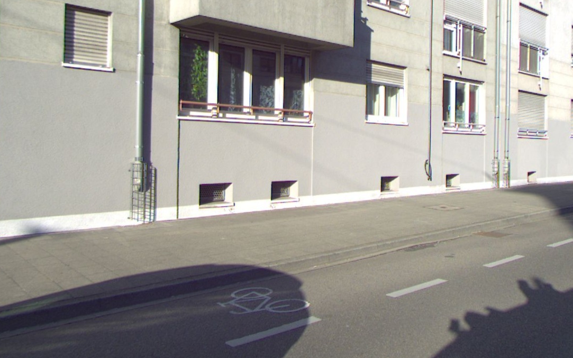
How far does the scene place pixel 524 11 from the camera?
16873mm

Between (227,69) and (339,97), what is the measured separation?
271 centimetres

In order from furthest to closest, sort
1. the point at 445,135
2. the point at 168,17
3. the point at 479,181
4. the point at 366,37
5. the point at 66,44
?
the point at 479,181 > the point at 445,135 > the point at 366,37 > the point at 168,17 > the point at 66,44

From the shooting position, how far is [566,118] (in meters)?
19.1

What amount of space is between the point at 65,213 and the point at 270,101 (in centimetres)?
441

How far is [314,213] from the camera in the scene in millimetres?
9402

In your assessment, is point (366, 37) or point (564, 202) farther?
point (564, 202)

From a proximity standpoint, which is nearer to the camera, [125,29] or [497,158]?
[125,29]

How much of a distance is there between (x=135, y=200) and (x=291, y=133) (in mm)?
3447

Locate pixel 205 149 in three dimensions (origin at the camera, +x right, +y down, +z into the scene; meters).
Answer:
(-1.39, -0.49, 9.02)

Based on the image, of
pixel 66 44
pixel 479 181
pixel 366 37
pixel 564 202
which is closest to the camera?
pixel 66 44

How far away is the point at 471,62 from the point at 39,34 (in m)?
11.5

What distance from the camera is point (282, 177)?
33.6 feet

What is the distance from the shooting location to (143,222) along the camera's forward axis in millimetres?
8111

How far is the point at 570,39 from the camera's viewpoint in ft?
62.7

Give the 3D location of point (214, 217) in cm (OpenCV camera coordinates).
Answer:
(-118, 60, 865)

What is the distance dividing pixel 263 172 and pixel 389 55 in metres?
4.52

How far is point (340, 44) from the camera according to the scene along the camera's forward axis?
33.6 feet

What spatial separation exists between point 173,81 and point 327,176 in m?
3.99

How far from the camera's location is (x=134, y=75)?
8005mm

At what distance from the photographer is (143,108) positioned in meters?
8.11

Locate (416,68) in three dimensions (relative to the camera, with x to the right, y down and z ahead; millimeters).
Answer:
(3208, -2634, 12883)
